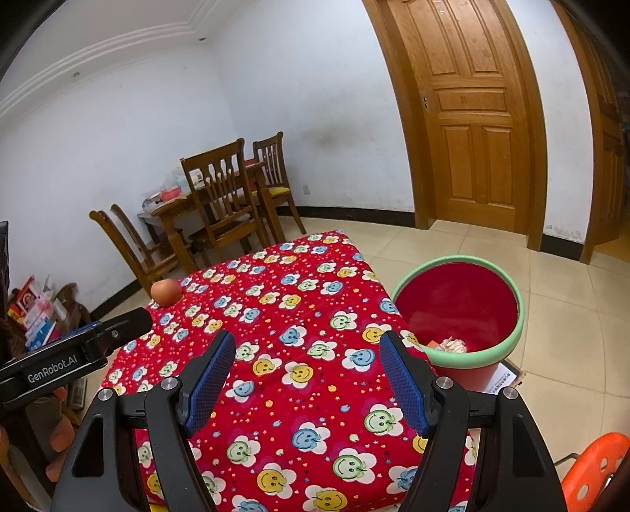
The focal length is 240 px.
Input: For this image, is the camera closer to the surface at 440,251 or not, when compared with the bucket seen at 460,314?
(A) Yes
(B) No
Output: B
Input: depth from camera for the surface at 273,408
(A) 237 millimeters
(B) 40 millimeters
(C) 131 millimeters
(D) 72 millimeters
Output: A
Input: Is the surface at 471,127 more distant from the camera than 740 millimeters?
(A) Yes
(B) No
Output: A
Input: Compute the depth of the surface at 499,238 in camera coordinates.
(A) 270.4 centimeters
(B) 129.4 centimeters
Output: B
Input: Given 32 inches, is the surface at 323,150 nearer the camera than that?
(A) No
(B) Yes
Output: A
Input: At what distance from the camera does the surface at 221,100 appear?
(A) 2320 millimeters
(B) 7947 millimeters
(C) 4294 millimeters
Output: A
